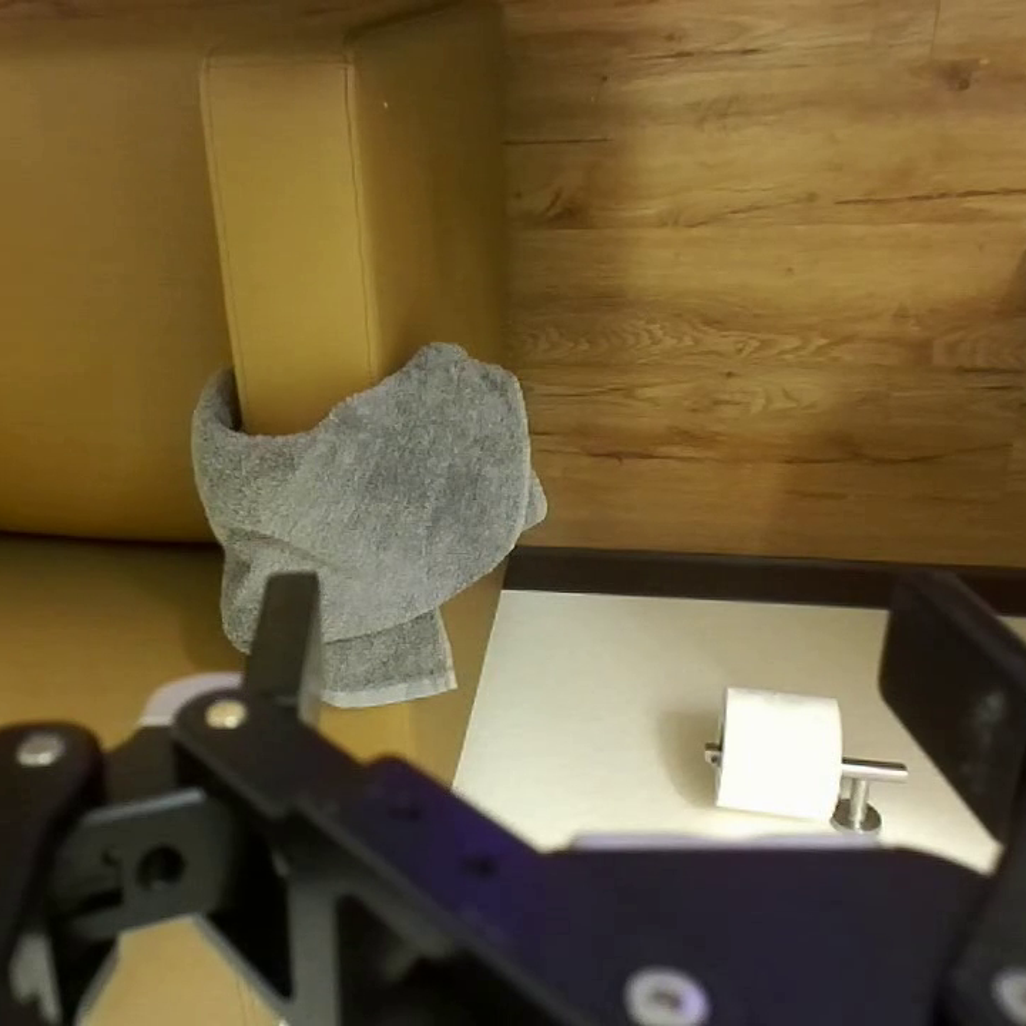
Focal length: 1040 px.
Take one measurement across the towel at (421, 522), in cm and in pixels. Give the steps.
True size ≈ 25.9 cm
Edges: (224, 548), (545, 506)
Apparent size = sqrt((545 - 224)^2 + (548 - 506)^2) = 324 px
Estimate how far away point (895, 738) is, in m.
1.142
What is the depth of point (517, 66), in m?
1.265
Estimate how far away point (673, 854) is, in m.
0.099
